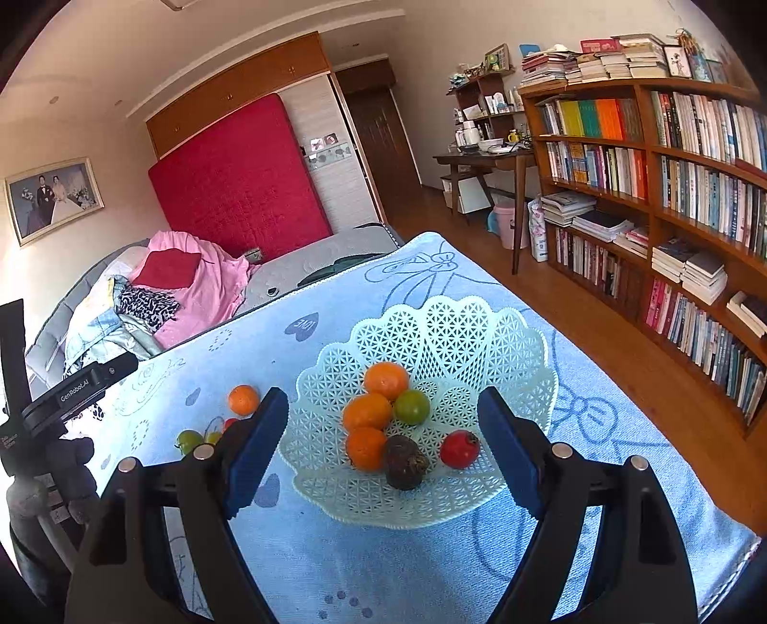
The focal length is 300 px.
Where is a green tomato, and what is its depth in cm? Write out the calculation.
Position in the image: (412, 406)
Endpoints: (395, 399), (429, 414)
Apparent size = sqrt((429 - 395)^2 + (414 - 399)^2) = 37 px
Physical size: about 3.1 cm
Depth = focal length * physical size / apparent size = 300 * 3.1 / 37 = 25.1 cm
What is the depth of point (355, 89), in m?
3.828
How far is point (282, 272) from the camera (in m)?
1.927
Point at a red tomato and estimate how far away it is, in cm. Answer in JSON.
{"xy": [459, 449], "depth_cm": 18.2}
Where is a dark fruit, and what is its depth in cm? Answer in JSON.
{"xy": [405, 462], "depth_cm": 17.7}
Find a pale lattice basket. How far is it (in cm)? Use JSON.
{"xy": [431, 330], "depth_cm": 29.2}
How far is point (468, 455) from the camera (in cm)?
17.9
